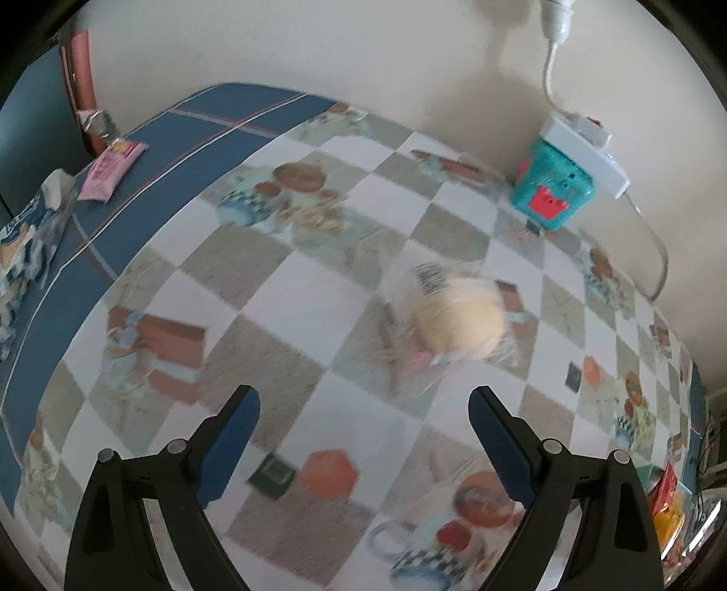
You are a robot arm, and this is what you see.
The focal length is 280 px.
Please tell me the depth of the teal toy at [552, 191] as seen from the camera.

233 millimeters.

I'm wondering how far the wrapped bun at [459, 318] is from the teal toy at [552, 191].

228 millimeters.

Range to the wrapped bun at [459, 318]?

140 millimeters.

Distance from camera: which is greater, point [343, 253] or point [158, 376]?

Point [343, 253].

